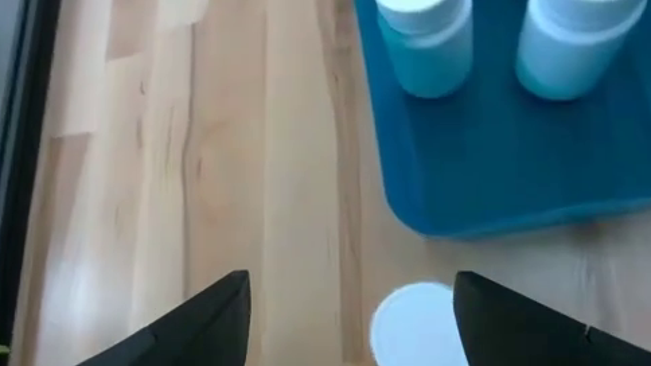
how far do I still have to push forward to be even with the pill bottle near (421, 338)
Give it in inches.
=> 0.9 in
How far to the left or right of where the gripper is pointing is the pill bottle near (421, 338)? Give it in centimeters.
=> 2.5 cm right
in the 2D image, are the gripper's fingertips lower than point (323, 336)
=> no
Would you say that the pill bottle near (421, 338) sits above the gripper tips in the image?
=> no
